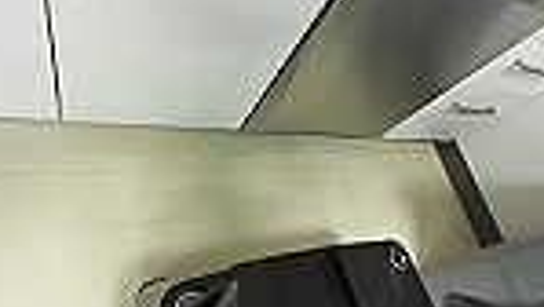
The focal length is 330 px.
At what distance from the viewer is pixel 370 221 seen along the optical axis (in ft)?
4.08

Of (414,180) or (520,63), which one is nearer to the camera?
(520,63)

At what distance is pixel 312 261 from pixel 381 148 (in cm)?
83.5

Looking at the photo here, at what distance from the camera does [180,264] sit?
0.89m

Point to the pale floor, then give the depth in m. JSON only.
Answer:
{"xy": [158, 213], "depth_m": 0.921}

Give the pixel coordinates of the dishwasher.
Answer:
(403,60)

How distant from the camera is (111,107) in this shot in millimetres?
832

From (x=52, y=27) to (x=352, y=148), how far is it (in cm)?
108.9

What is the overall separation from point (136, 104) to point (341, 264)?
2.080 ft

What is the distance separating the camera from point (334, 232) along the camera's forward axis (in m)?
1.15

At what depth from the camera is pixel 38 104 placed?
2.530 feet

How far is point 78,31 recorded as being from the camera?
0.61m

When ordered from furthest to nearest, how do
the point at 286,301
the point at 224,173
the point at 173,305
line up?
the point at 224,173 > the point at 286,301 > the point at 173,305

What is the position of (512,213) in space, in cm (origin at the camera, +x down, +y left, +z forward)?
(24.4, -97.5, 131.0)

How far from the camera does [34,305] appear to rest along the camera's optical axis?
0.74 meters

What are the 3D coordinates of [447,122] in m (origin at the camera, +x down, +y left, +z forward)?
(-0.126, -0.712, 1.328)

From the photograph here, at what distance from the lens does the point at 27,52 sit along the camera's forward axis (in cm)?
63.5

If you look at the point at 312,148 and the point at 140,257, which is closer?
the point at 140,257

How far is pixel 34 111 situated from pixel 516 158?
63.80 inches
